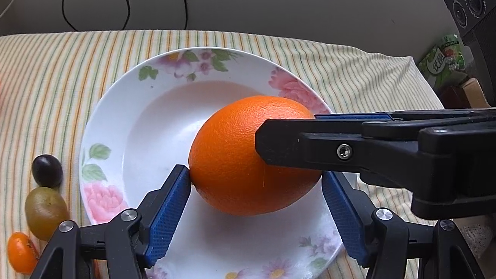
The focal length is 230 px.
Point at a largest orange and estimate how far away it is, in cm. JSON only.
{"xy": [230, 176], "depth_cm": 10.1}
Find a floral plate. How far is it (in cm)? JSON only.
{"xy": [221, 262], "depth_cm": 10.8}
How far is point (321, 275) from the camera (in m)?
0.128
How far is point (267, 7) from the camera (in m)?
0.414
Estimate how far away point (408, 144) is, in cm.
4.9
